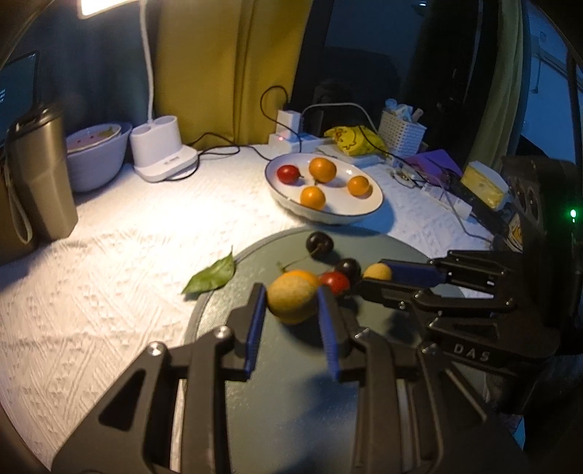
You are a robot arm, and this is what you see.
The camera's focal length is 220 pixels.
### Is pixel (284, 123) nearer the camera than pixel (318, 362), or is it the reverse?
pixel (318, 362)

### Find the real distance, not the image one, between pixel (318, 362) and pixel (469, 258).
146 millimetres

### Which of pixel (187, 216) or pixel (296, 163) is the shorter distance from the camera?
pixel (187, 216)

